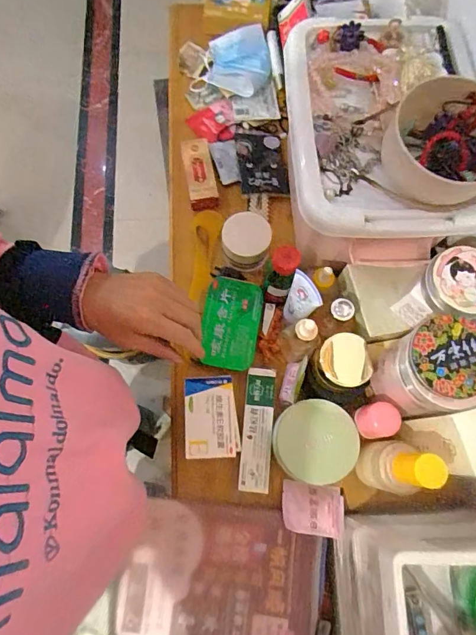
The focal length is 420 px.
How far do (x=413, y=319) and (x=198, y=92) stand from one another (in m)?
0.46

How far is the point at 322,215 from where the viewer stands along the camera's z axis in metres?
0.41

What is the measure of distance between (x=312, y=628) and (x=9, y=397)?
1.298 feet

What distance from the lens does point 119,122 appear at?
1775 mm

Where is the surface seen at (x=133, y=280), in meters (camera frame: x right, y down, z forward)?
(-0.098, -0.035, 0.394)

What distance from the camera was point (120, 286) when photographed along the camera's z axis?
38.6 centimetres

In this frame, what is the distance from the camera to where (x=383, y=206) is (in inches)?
16.11

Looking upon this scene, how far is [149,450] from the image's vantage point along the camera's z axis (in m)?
0.46

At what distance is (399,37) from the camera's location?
46.2 cm

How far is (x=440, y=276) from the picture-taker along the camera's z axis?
1.303ft

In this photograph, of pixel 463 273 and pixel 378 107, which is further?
pixel 378 107

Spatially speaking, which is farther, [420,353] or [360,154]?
[360,154]

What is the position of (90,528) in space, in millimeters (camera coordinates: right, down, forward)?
(-104, 149, 294)

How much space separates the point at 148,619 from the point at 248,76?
704mm

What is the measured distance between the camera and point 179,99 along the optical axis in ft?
2.13

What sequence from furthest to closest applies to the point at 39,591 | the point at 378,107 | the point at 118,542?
1. the point at 378,107
2. the point at 118,542
3. the point at 39,591

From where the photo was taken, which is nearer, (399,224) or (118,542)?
(118,542)

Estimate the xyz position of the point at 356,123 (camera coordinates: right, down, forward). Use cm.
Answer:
(11.9, -19.6, 43.2)

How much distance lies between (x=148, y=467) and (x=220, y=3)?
676 mm

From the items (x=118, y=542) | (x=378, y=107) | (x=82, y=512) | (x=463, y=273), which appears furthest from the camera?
(x=378, y=107)

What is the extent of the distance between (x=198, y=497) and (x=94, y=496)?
6.99 inches

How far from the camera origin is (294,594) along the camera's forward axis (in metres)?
0.45

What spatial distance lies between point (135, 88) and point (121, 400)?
5.844 feet
